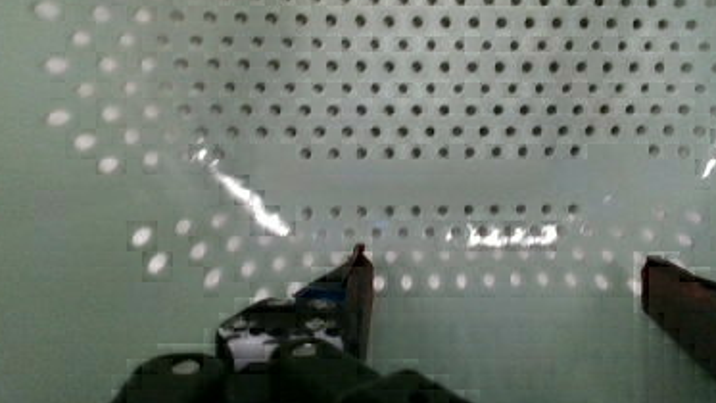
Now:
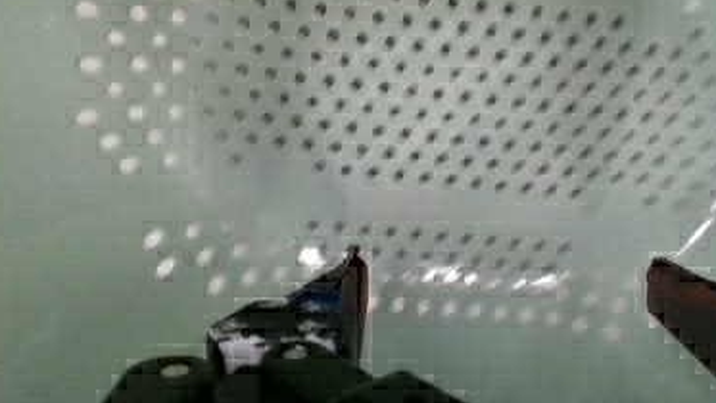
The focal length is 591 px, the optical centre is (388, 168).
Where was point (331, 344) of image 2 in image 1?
on the gripper
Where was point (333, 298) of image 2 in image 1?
on the gripper
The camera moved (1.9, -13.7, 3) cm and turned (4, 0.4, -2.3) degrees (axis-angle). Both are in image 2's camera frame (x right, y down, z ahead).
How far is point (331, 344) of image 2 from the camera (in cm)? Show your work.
Match in image 1: it moves with the camera, so can't triangulate
Estimated depth ≈ 10.9 cm
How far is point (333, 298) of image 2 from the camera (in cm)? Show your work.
Match in image 1: it moves with the camera, so can't triangulate
Estimated depth ≈ 12.8 cm
